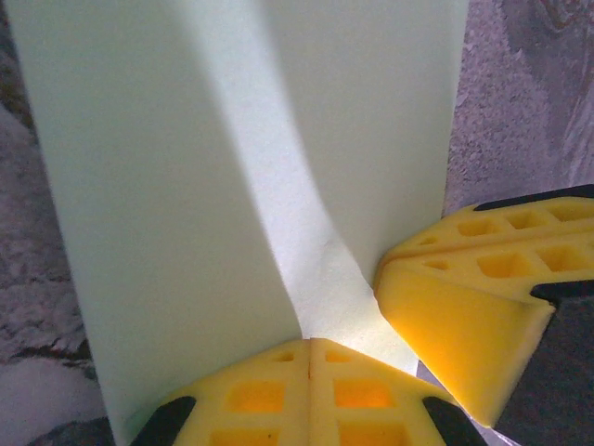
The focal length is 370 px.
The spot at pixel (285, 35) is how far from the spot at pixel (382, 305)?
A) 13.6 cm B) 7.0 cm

B

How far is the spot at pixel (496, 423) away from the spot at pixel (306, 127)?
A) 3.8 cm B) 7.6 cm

B

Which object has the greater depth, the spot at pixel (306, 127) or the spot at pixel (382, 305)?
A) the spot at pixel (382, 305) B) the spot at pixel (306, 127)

A

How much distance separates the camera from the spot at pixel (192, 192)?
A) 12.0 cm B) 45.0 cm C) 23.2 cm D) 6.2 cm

D

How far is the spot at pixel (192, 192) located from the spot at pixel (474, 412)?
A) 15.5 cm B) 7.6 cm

B

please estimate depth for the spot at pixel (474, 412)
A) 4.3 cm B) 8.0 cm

B

